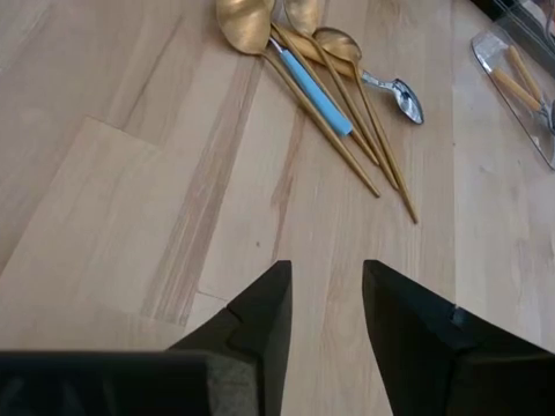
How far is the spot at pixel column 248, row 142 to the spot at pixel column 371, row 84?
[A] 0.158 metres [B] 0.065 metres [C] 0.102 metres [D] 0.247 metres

A

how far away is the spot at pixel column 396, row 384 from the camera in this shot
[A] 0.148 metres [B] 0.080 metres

B

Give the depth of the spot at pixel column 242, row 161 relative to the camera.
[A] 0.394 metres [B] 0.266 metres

B

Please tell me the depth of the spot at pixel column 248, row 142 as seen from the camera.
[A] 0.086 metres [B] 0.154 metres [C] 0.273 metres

C

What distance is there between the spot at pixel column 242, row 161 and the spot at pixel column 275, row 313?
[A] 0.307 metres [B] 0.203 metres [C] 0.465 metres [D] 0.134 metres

B

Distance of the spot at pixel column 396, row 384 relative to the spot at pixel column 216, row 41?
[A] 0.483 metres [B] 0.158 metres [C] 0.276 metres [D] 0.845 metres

C

